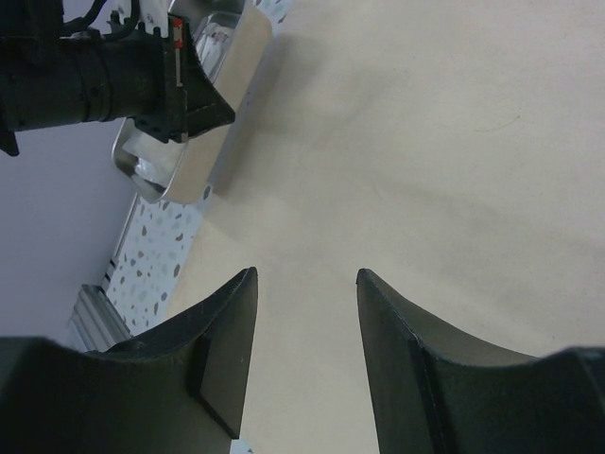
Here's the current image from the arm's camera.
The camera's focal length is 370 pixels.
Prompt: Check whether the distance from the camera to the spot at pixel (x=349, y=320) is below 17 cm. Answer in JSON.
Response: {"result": false}

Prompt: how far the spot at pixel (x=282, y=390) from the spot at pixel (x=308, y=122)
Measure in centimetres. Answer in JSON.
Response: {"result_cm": 27.8}

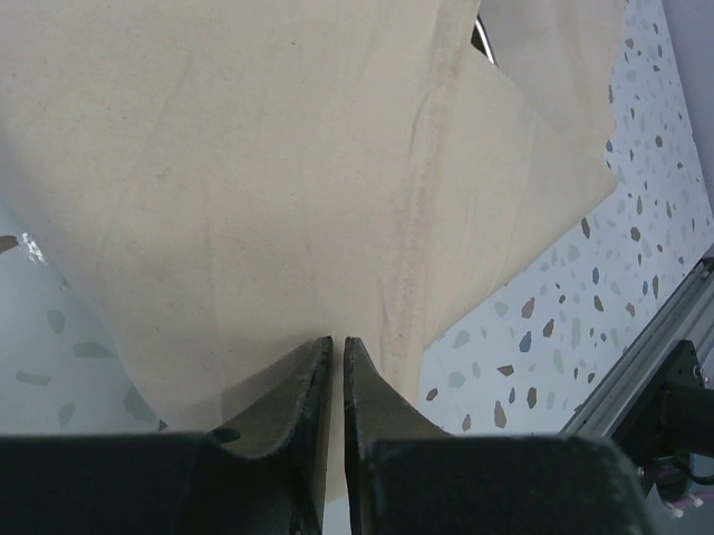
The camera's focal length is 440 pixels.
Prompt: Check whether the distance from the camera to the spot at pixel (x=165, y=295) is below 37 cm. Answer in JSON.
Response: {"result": true}

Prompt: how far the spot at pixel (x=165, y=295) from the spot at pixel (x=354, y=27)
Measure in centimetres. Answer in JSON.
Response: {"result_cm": 15.3}

